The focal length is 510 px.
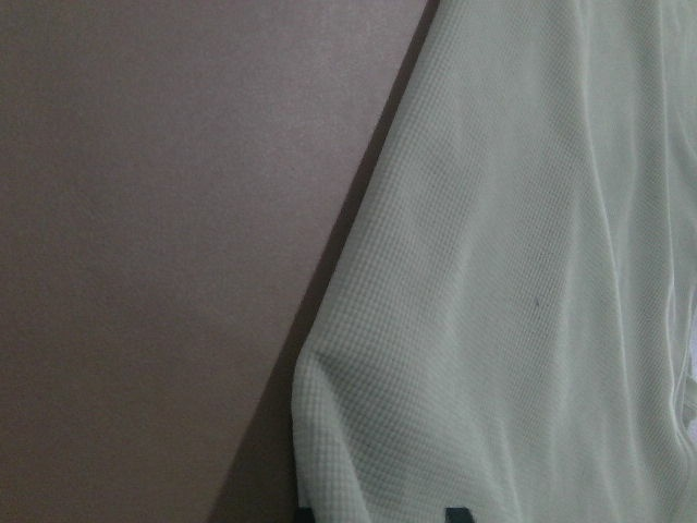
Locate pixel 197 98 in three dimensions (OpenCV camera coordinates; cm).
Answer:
(-4.1, -4.5, 13.7)

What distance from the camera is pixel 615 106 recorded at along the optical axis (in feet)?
0.98

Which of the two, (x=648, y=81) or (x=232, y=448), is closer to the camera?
(x=232, y=448)

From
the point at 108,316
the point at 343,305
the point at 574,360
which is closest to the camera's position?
the point at 108,316

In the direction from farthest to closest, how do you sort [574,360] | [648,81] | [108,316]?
[648,81], [574,360], [108,316]

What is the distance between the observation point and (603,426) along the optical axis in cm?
27.8

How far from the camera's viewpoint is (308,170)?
16.0cm

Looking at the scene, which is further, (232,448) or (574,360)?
(574,360)

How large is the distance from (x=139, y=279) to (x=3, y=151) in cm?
4.0

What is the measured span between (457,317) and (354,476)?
7.4 cm

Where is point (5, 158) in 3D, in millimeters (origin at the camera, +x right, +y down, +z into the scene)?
(-74, -23, 109)

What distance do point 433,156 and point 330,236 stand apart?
54 millimetres

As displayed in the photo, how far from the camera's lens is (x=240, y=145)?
14.5 cm

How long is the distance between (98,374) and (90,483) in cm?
2.5

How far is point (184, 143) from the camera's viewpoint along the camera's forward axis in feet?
0.44

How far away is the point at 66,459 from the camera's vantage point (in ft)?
0.38

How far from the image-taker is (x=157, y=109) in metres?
0.13

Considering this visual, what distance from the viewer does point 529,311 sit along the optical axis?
22.8 cm

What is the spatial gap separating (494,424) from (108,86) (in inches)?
7.28

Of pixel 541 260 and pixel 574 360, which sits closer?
pixel 541 260

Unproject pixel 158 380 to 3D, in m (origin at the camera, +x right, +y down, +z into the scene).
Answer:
(-0.049, 0.030, 0.129)

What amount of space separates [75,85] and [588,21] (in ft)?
0.87

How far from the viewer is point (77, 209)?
11.8 cm
